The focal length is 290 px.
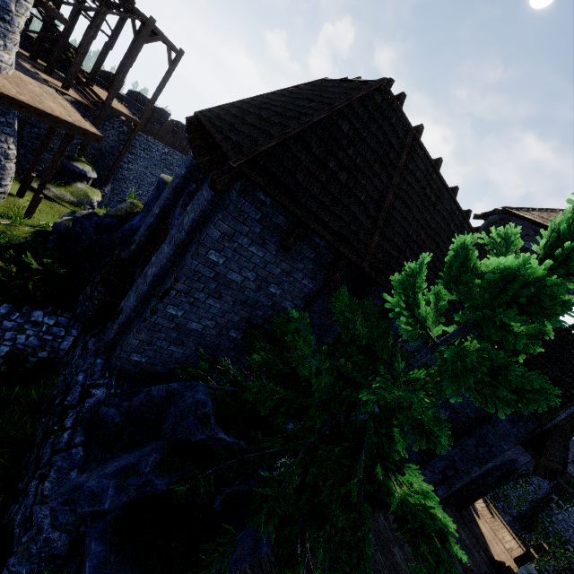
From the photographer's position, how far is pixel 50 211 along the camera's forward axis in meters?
18.3

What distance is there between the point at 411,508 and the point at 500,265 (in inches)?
140

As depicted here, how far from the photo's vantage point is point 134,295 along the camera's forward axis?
6.54 meters

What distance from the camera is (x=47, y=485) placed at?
4.54 metres

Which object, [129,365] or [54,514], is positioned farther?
[129,365]

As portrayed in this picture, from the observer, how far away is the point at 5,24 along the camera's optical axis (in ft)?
38.7

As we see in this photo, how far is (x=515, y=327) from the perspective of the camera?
477cm

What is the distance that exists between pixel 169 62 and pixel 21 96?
12.2 m

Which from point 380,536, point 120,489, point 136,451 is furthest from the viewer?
point 380,536

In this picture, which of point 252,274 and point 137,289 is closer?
point 252,274

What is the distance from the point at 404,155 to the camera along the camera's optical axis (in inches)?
269

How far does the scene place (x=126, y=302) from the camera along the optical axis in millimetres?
6824

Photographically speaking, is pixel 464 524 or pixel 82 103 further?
pixel 82 103

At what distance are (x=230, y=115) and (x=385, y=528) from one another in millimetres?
13487

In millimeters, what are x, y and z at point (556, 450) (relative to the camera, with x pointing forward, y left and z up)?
(11273, -10586, -6429)

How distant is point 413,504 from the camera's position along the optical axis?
157 inches

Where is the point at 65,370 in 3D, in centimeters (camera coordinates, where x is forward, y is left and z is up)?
(706, 546, -206)

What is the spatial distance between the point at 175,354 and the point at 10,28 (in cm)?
1614

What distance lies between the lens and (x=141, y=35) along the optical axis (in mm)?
18219

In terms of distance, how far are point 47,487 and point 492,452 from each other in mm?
12771

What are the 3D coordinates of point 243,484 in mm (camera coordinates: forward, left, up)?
(4961, 752, -3418)

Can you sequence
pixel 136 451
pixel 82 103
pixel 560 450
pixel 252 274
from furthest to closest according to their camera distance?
pixel 82 103
pixel 560 450
pixel 252 274
pixel 136 451

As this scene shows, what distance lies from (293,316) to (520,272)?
3.03 meters
